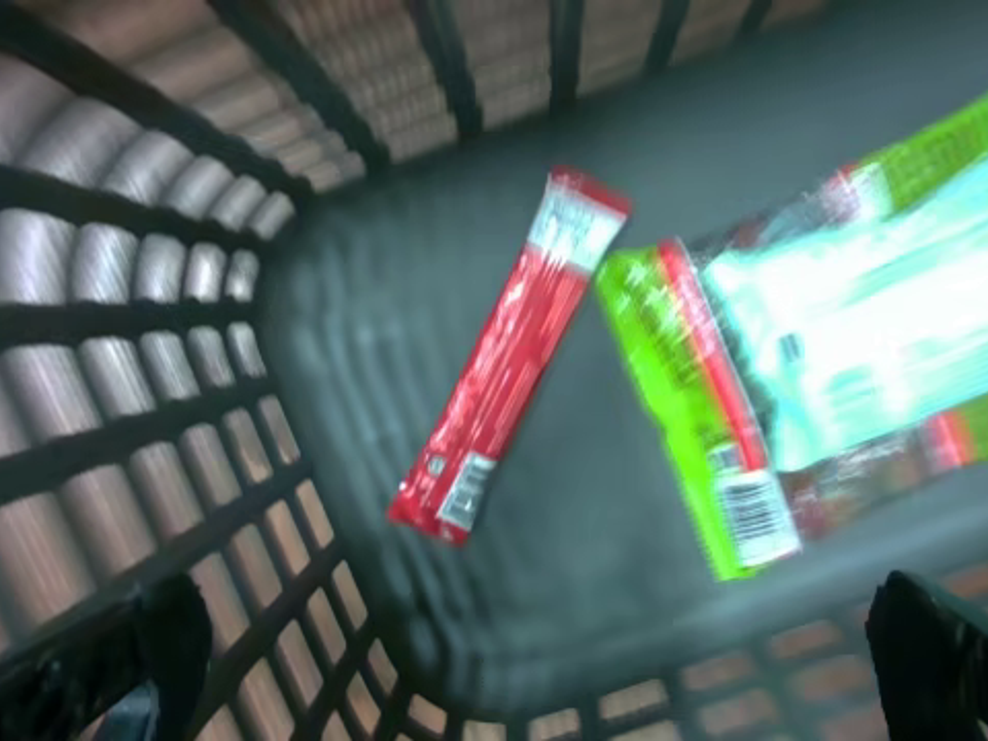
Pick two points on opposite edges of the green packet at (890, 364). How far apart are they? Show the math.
Actual size ≈ 12.2 cm
Opposite edges: (818, 186), (936, 476)
Size in the image = sqrt((936 - 818)^2 + (476 - 186)^2) = 313 px
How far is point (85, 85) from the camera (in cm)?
14.5
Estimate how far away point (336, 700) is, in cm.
22.1
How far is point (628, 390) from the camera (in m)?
0.27
